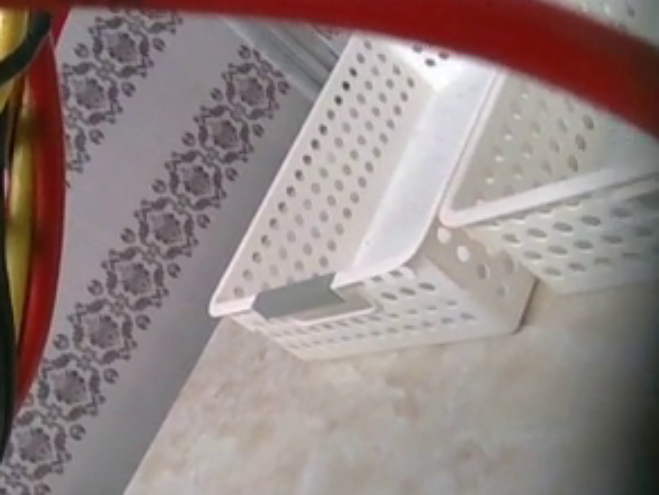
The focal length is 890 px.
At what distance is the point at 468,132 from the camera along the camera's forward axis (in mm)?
467

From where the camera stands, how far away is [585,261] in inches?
16.92

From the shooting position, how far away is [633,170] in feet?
1.160

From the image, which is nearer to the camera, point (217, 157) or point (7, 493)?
point (7, 493)

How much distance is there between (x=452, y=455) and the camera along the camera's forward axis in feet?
1.488

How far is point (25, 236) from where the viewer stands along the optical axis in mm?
95

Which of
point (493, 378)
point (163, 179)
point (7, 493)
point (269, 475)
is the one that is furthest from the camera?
point (163, 179)

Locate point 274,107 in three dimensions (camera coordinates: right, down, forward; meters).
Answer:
(-0.060, -0.145, 0.936)

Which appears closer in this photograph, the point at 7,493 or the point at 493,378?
the point at 493,378

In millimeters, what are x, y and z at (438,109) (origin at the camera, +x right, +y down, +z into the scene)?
(83, -107, 718)

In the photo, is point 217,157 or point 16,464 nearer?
point 16,464

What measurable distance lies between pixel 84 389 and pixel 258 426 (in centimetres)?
22.9

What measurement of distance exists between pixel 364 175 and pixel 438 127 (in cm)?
6.7

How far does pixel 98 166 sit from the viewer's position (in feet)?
2.669

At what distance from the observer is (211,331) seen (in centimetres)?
85.6

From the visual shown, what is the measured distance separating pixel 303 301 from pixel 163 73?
439 millimetres

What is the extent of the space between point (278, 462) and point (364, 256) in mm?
168

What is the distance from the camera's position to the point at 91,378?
2.554 ft

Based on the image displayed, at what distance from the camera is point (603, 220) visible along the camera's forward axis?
39.6cm

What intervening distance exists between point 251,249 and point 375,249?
0.092 meters

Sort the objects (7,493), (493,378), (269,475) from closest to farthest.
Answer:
(493,378)
(269,475)
(7,493)

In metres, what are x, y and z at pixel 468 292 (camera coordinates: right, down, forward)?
(0.068, 0.023, 0.455)

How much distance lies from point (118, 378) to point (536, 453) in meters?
0.476
